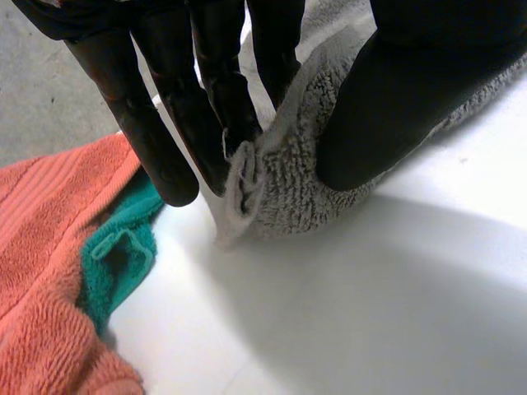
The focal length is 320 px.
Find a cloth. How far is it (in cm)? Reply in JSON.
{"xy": [119, 251], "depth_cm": 19.5}
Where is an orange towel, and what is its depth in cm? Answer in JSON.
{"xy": [55, 197], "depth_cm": 22.7}
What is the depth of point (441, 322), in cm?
9.8
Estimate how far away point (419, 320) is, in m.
0.101
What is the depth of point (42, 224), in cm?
21.2
